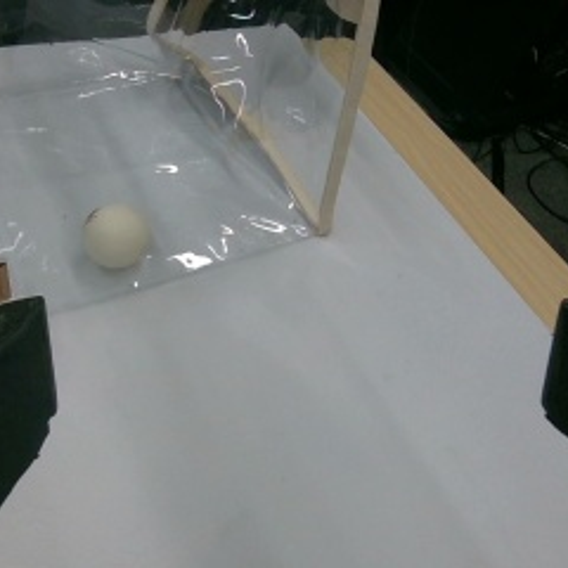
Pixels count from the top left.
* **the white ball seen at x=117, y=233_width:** 3.9 cm
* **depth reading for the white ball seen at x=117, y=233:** 30.7 cm
